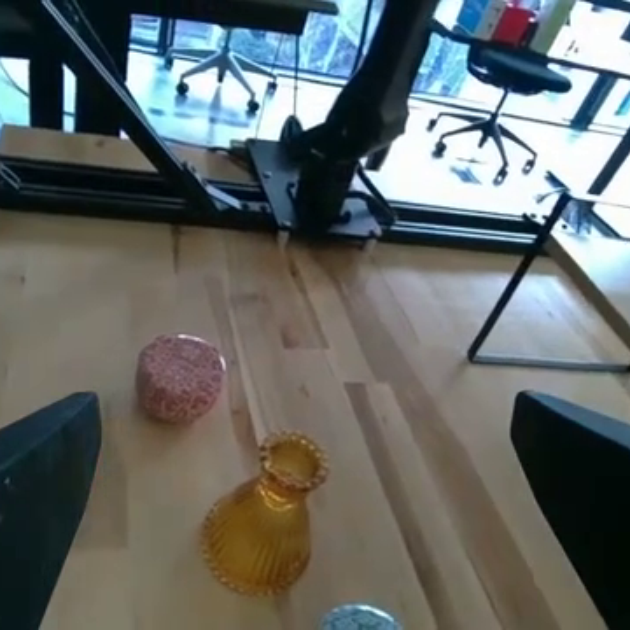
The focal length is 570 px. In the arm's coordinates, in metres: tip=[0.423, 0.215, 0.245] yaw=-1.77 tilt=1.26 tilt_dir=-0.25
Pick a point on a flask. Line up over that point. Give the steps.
Flask: at (266, 515)
Where the gripper would land: below the picture
Error right in the picture ~ 0.025 m
Error up in the picture ~ 0.108 m
Picture right, in the arm's axes = (cos(yaw), sin(yaw)) = (cos(-1.77), sin(-1.77)) = (-0.198, -0.980)
Picture up, in the arm's axes = (-sin(yaw), cos(yaw)) = (0.980, -0.198)
Move = error right * picture right + error up * picture up = 0.025 * (-0.198, -0.980) + 0.108 * (0.980, -0.198) = (0.101, -0.046) m
New position = tip + move = (0.423, 0.215) + (0.101, -0.046) = (0.524, 0.169) m
Distance to move = sqrt(0.101**2 + (-0.046)**2) = 0.111 m
Lined up already (within 0.02 m)? 0.111 >= 0.02, so no
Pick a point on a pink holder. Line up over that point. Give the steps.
Pink holder: at (179, 378)
Where the gripper would land: below the picture
Error right in the picture ~ -0.037 m
Error up in the picture ~ 0.210 m
Picture right, in the arm's axes = (cos(yaw), sin(yaw)) = (cos(-1.77), sin(-1.77)) = (-0.198, -0.980)
Picture up, in the arm's axes = (-sin(yaw), cos(yaw)) = (0.980, -0.198)
Move = error right * picture right + error up * picture up = -0.037 * (-0.198, -0.980) + 0.210 * (0.980, -0.198) = (0.213, -0.005) m
New position = tip + move = (0.423, 0.215) + (0.213, -0.005) = (0.636, 0.210) m
Distance to move = sqrt(0.213**2 + (-0.005)**2) = 0.213 m
Lined up already (within 0.02 m)? 0.213 >= 0.02, so no
